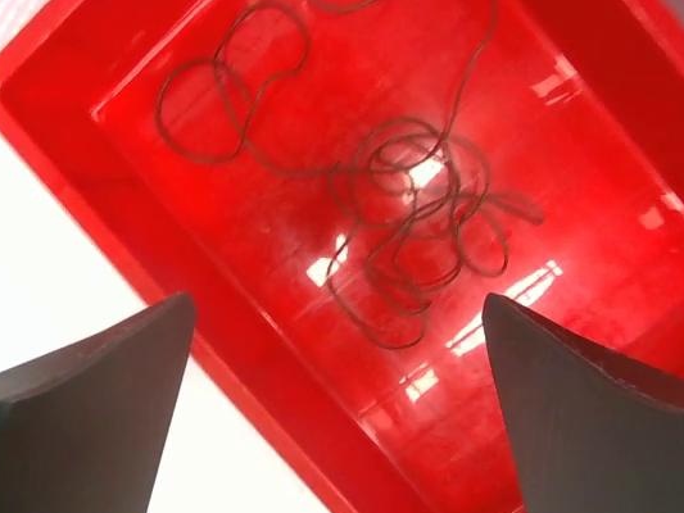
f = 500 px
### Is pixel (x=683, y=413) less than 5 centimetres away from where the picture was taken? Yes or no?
No.

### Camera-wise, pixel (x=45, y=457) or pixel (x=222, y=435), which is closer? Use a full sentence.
Looking at pixel (x=45, y=457) and pixel (x=222, y=435), what sits nearer the lens is pixel (x=45, y=457).

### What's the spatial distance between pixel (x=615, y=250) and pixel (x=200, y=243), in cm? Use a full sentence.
The vector from pixel (x=615, y=250) to pixel (x=200, y=243) has a length of 27.3 centimetres.

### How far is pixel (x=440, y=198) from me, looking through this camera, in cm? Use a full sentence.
Along the camera's viewing axis, pixel (x=440, y=198) is 32.8 centimetres out.

